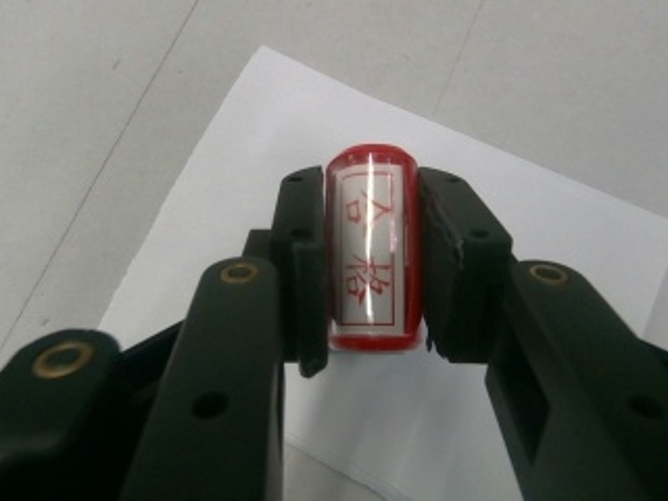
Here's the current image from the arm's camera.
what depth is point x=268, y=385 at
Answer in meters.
0.057
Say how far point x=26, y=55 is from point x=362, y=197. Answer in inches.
5.3
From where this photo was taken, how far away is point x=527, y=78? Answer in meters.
0.151
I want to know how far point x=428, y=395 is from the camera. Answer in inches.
5.2
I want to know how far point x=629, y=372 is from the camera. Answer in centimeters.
5.8
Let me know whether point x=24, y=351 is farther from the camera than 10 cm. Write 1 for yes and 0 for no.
0
